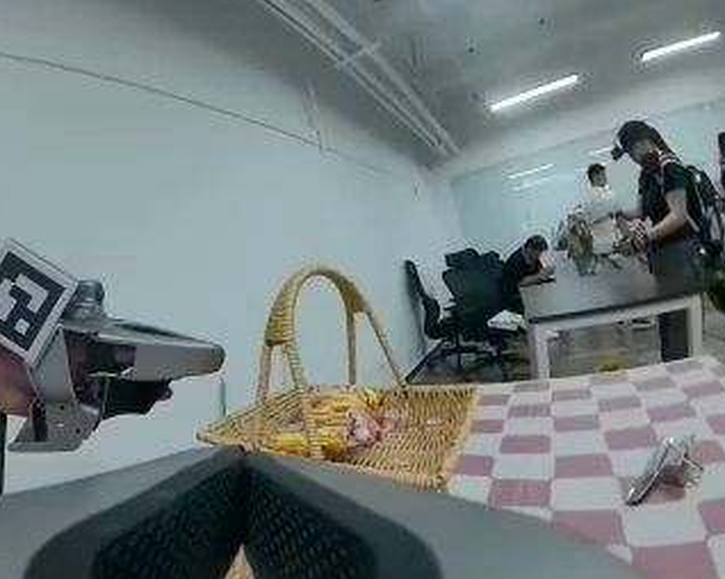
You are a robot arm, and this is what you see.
Prompt: I want to know how far the surface at <311, 420> is from the surface at <543, 87>. Answer in metres. Roughly is fine. Just the number.
Response: 5.1

Prompt: I want to know how far the surface at <422, 454> is from the surface at <397, 190>. Answer in metres. Roughly is fine. Just the number.
Response: 3.8

Prompt: I want to know how far the surface at <103, 338> is from the surface at <552, 302>. Answer in metres. Roughly is fine. Just the number.
Response: 1.9

Prompt: distance from camera to the surface at <552, 302>? Answer in metres. Roughly is fine. Just the number.
Response: 1.8

Prompt: Can you tell me whether the surface at <543, 87> or the surface at <103, 338> is closer to the camera?
Response: surface at <103, 338>

Prompt: how far away is the surface at <409, 101> from the camera in this shot
Answer in metres. Roughly is fine. Just the number.
Response: 3.4

